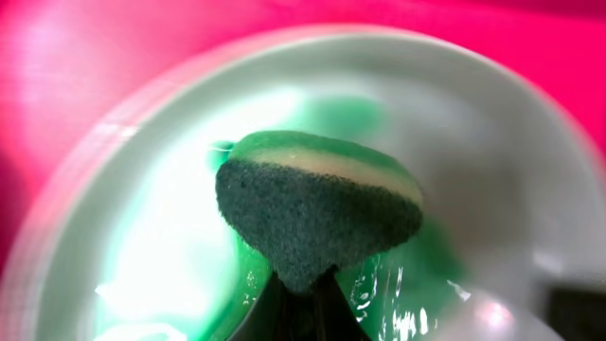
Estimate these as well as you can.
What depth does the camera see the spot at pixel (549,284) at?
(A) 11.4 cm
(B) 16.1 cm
A
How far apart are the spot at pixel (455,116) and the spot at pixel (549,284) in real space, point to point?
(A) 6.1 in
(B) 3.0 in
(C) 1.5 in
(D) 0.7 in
B
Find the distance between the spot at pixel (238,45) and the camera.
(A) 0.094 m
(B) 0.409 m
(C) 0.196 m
A
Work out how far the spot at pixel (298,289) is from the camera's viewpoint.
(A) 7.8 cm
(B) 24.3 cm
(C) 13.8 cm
A
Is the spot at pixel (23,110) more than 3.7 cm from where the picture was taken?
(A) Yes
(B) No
A
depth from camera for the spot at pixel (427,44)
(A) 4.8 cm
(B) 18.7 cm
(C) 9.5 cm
C
